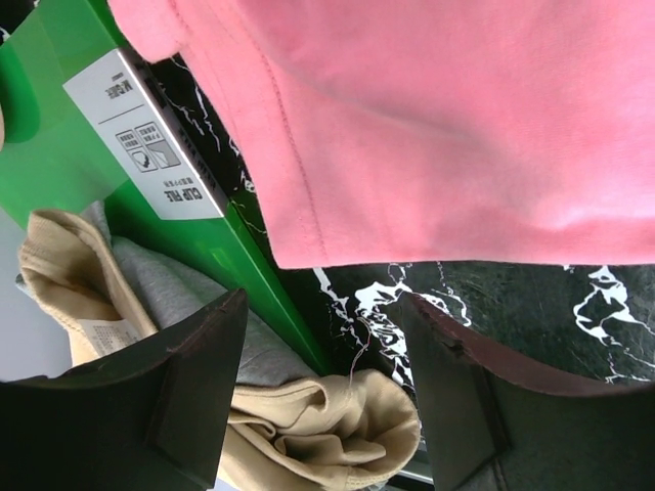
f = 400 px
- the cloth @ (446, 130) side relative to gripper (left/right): Right
